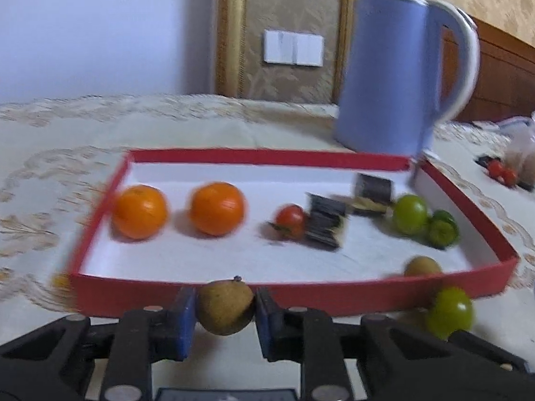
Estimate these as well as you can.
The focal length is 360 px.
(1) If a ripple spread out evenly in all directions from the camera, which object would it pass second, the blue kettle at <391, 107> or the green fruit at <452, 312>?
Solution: The blue kettle
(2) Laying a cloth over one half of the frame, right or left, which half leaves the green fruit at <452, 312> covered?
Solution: Right
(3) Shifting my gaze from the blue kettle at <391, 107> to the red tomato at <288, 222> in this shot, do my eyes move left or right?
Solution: Left
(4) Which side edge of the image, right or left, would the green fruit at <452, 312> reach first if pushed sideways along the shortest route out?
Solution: Right
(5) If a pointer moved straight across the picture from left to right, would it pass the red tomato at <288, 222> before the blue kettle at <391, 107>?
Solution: Yes
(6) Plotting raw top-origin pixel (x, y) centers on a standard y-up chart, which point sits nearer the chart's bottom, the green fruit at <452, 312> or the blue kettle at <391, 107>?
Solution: The blue kettle
